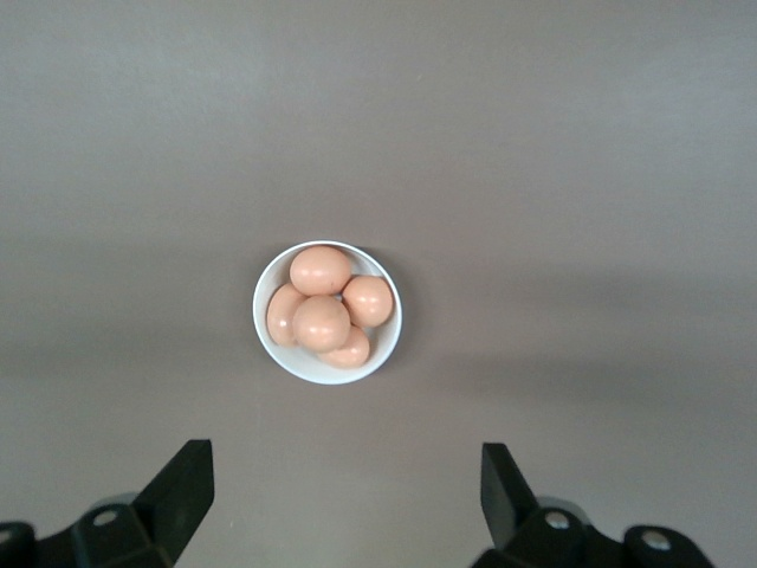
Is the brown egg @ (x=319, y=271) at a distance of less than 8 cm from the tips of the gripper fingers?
No
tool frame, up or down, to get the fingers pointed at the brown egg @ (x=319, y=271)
Up
